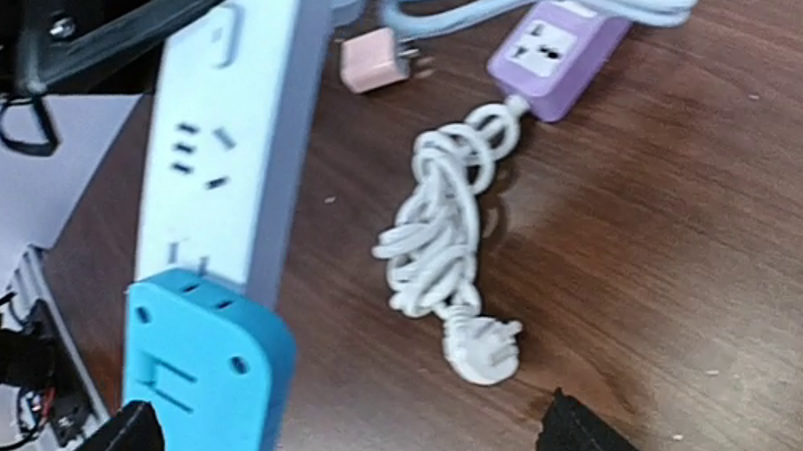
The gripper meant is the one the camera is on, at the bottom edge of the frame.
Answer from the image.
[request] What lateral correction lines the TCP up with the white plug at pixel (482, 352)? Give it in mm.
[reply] right 67 mm
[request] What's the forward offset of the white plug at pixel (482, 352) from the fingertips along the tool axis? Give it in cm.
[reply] roughly 12.5 cm
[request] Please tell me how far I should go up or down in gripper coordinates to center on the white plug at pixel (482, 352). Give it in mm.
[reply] down 107 mm
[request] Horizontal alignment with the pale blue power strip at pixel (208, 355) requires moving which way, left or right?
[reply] left
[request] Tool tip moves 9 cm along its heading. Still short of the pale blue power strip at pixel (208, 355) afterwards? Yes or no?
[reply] no
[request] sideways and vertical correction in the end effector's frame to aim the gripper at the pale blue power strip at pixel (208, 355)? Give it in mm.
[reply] left 39 mm; down 25 mm
